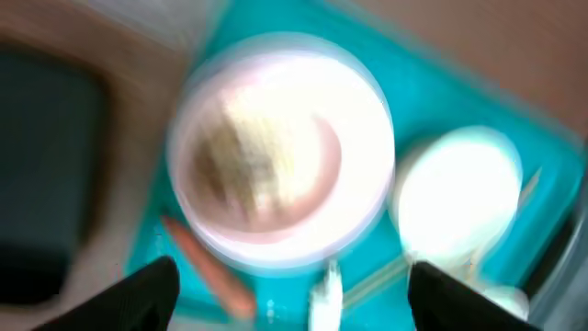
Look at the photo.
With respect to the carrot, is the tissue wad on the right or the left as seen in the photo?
Right.
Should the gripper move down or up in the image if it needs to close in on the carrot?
Down.
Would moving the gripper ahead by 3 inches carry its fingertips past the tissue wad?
No.
